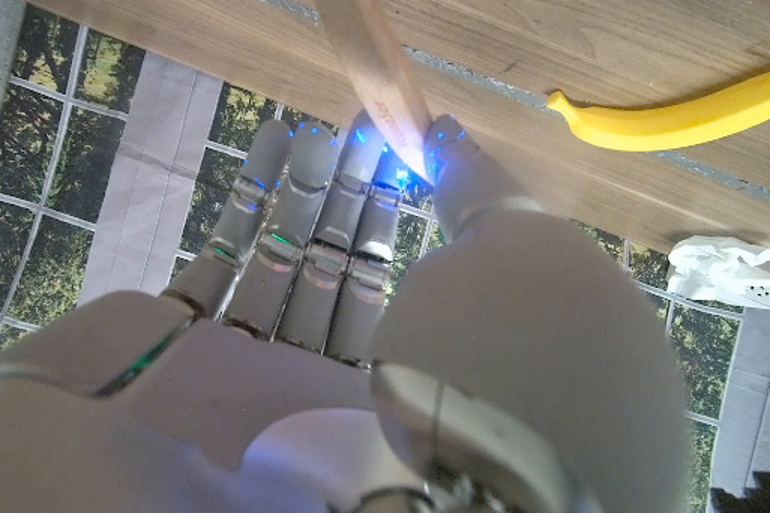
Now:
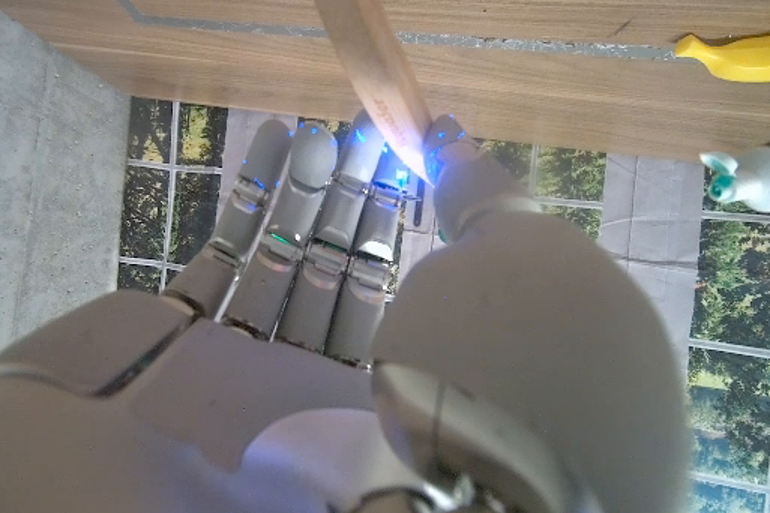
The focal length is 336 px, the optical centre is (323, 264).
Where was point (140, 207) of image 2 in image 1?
[18, 136]
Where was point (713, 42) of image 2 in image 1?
[575, 103]
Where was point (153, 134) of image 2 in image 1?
[49, 54]
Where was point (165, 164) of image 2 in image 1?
[60, 93]
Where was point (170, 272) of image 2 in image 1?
[46, 219]
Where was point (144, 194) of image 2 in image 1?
[26, 121]
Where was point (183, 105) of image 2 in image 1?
[92, 32]
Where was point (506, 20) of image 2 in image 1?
[416, 29]
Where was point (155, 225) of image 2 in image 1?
[35, 161]
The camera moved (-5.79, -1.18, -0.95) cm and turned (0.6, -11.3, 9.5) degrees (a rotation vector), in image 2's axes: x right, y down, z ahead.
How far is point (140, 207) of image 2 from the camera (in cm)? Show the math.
In image 1: (18, 136)
Lens distortion: small, but non-square pixels can throw off triangulation
Estimated depth ≈ 73.4 cm
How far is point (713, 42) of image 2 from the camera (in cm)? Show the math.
In image 1: (575, 103)
Lens distortion: small, but non-square pixels can throw off triangulation
Estimated depth ≈ 31.1 cm
